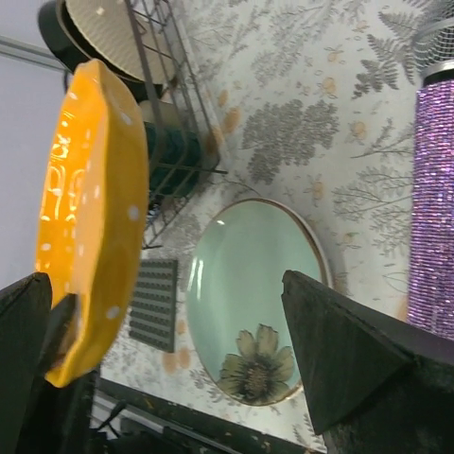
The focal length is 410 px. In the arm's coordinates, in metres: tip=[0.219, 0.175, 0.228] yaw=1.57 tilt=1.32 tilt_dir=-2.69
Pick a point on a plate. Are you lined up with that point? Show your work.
Plate: at (257, 243)
Spot straight below the gripper: (446, 289)
Error right in the image: about -0.193 m
Error up in the image: about 0.056 m
Image right, in the arm's axes = (cos(yaw), sin(yaw)) = (cos(1.57), sin(1.57)) = (0.001, 1.000)
Image up, in the arm's axes = (-sin(yaw), cos(yaw)) = (-1.000, 0.001)
Move = error right * image right + error up * image up = -0.193 * (0.001, 1.000) + 0.056 * (-1.000, 0.001) = (-0.056, -0.193) m
Target = tip + move = (0.219, 0.175) + (-0.056, -0.193) = (0.163, -0.018) m
Distance to move = sqrt((-0.056)^2 + (-0.193)^2) = 0.201 m
Lined up (within 0.02 m)? 0.201 >= 0.02, so no
